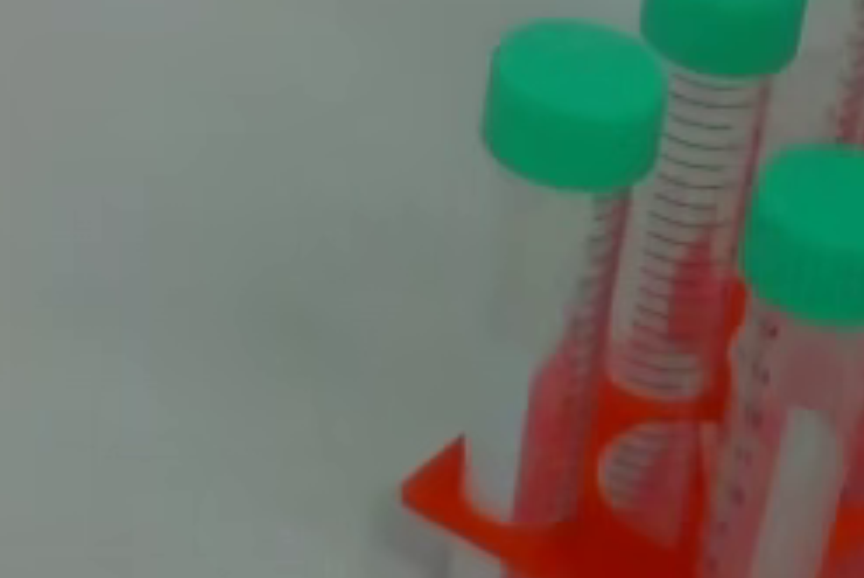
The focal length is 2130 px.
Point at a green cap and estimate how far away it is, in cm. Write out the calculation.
Location: (571, 106)
Opposite edges: (486, 92), (659, 120)
Size in pixels = sqrt((659 - 486)^2 + (120 - 92)^2) = 175 px
True size: about 2.0 cm
Distance from the camera = focal length * true size / size in pixels = 2130 * 2.0 / 175 = 24.3 cm
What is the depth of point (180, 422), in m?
0.364
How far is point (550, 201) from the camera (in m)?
0.246
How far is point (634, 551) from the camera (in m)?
0.280
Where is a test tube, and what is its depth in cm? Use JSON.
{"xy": [837, 225], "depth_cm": 23.1}
